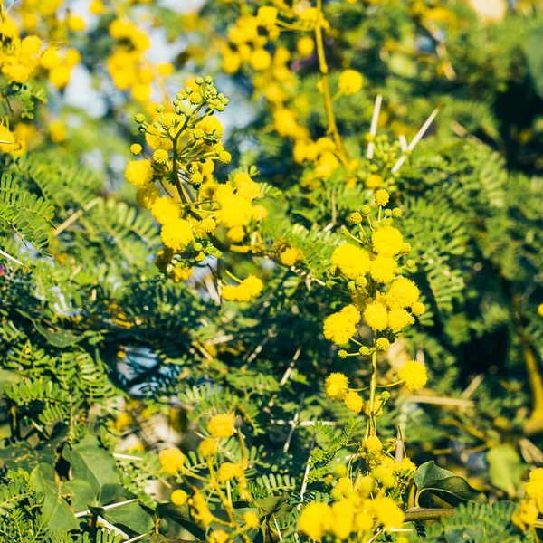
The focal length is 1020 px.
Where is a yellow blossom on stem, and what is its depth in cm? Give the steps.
Pixel: (341, 325)
Edge pixels: (328, 338), (356, 308)
Span in pixels = √((356 - 328)² + (338 - 308)²) = 41 px
True span ≈ 1.7 cm
Depth = focal length · true span / span in pixels = 1020 · 1.7 / 41 = 42.3 cm
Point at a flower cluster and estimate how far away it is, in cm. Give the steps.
Pixel: (194, 185)
Edge pixels: (177, 94), (224, 299)
Span in pixels = √((224 - 177)² + (299 - 94)²) = 210 px
True span ≈ 9.0 cm
Depth = focal length · true span / span in pixels = 1020 · 9.0 / 210 = 43.7 cm
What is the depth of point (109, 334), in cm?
53.5
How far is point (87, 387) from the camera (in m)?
0.502
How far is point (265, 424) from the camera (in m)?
0.511
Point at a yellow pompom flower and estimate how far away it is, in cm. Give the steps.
Pixel: (243, 290)
Edge pixels: (223, 297), (262, 283)
Span in pixels = √((262 - 223)² + (297 - 283)²) = 41 px
True span ≈ 1.9 cm
Depth = focal length · true span / span in pixels = 1020 · 1.9 / 41 = 47.3 cm
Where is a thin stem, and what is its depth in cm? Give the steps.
Pixel: (372, 395)
Edge pixels: (370, 434), (374, 349)
Span in pixels = √((374 - 370)² + (434 - 349)²) = 85 px
True span ≈ 3.5 cm
Depth = focal length · true span / span in pixels = 1020 · 3.5 / 85 = 42.0 cm
